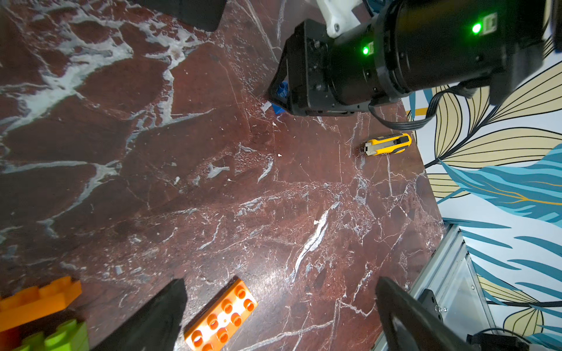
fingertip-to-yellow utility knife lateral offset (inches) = 8.2 to the right
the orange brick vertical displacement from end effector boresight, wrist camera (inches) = 4.2 down
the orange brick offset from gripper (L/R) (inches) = 2.2 to the left
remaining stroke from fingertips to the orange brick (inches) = 1.9
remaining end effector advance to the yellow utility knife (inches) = 11.8
